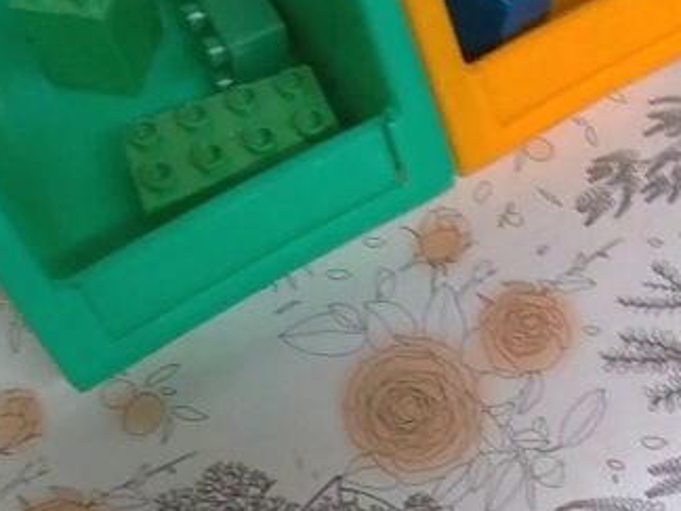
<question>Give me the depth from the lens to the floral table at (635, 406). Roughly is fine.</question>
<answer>23 cm</answer>
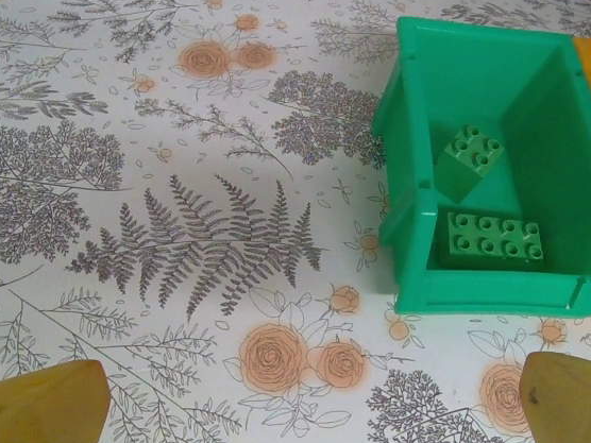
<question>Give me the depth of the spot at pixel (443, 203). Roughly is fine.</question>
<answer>30 cm</answer>
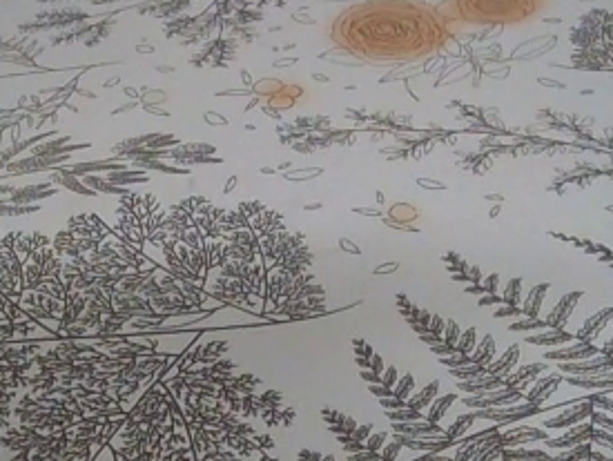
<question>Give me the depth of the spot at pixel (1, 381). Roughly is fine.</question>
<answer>20 cm</answer>
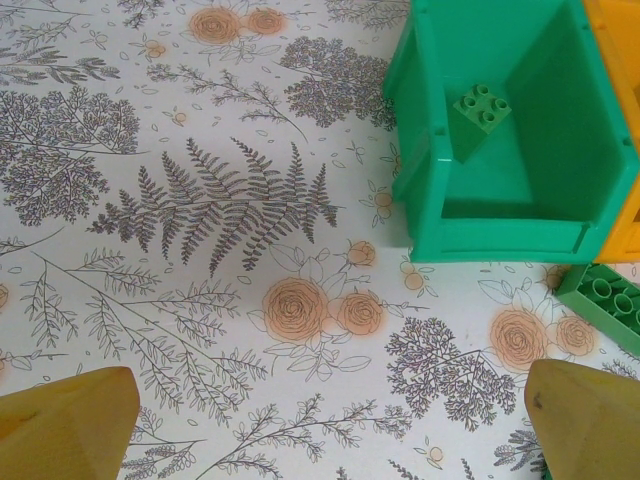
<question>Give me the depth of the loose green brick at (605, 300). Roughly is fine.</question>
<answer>25 cm</answer>
